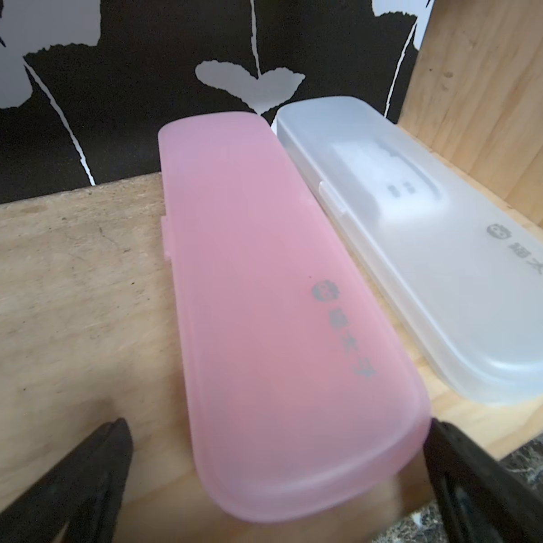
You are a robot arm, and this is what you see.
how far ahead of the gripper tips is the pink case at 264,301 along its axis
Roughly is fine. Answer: 3 centimeters ahead.
